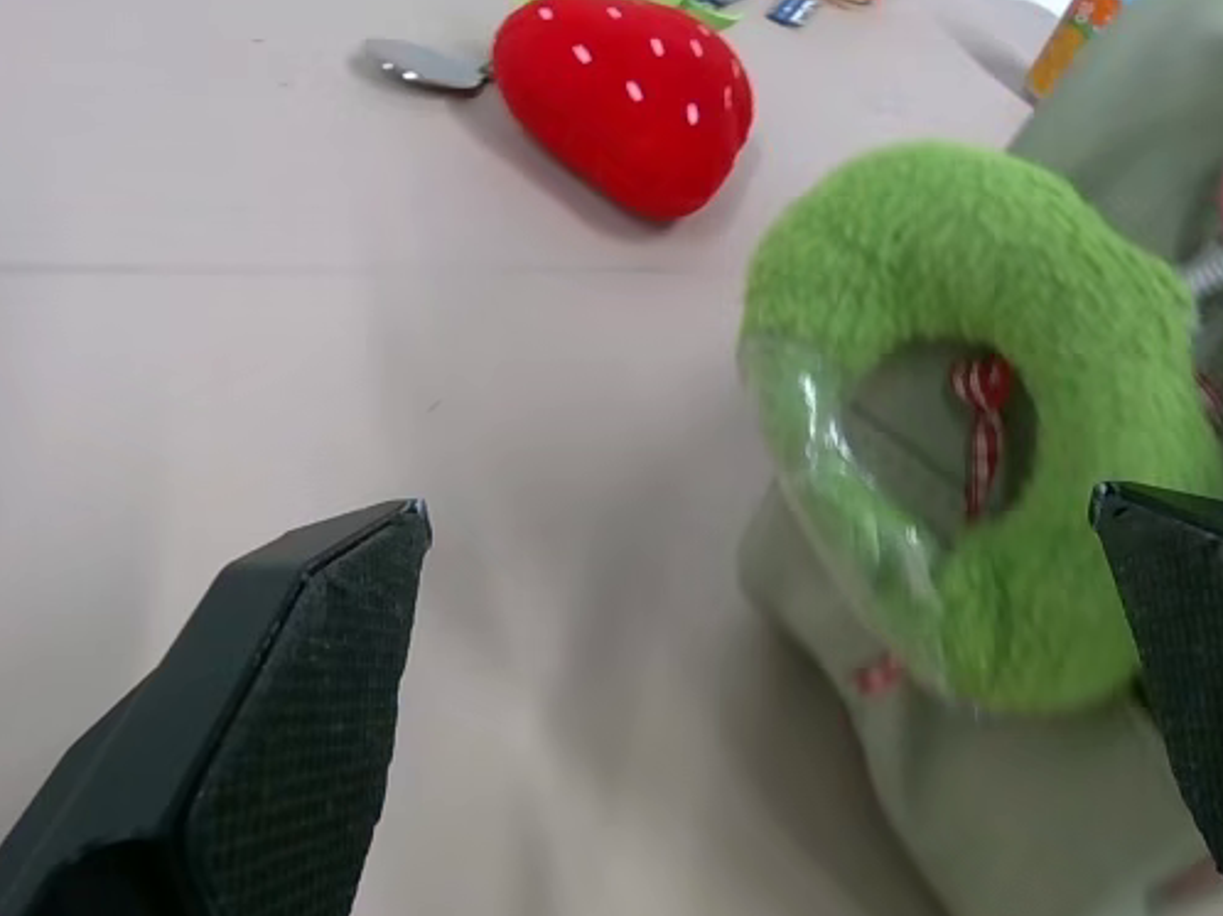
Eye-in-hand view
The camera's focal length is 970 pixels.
Which image direction, right or left, takes a centred tool toward the green plush keychain?
right
If you read the photo like a line of English text, does the green plush keychain come after or before the middle?
after
